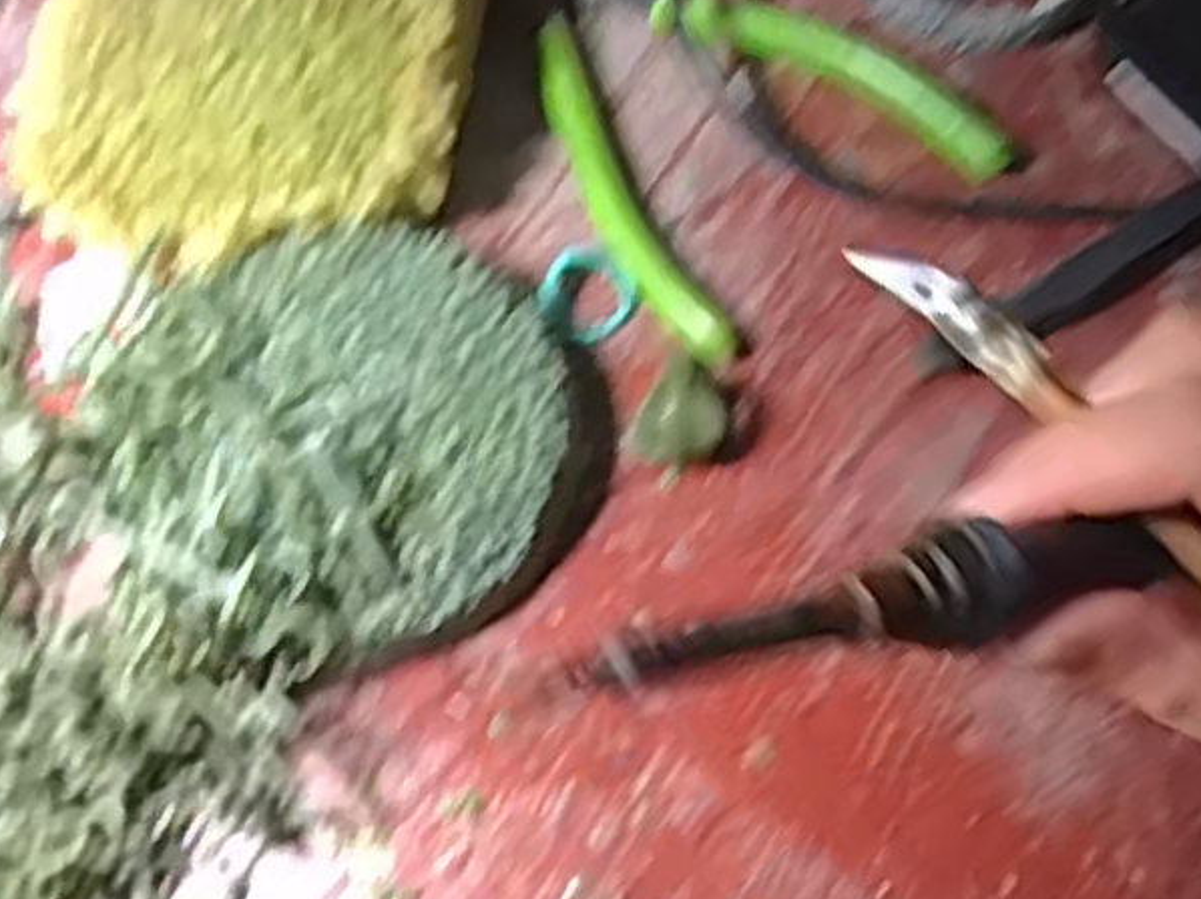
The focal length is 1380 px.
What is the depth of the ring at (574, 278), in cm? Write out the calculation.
Edges: (554, 259), (624, 329)
Real span ~ 2.5 cm
Span in pixels = sqrt((624 - 554)**2 + (329 - 259)**2) = 99 px
Distance = focal length * real span / span in pixels = 1380 * 2.5 / 99 = 34.8 cm
